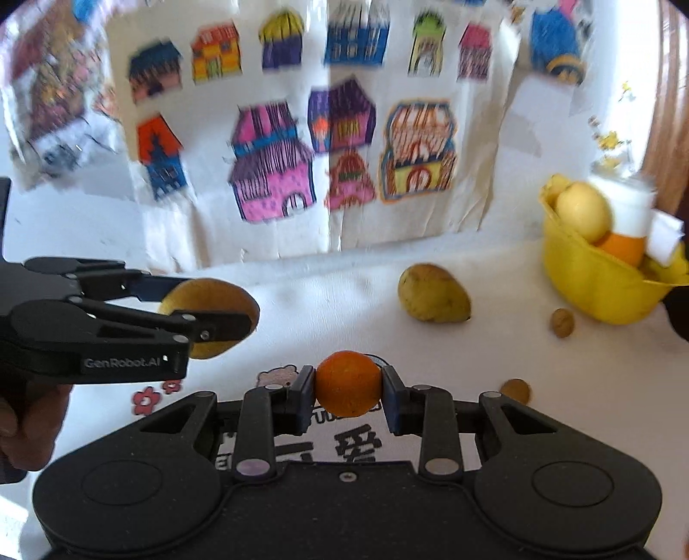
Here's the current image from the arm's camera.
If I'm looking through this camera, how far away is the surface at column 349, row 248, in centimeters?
33.5 cm
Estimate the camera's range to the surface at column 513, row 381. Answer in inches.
8.9 in
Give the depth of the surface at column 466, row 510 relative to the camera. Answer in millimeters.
44 mm
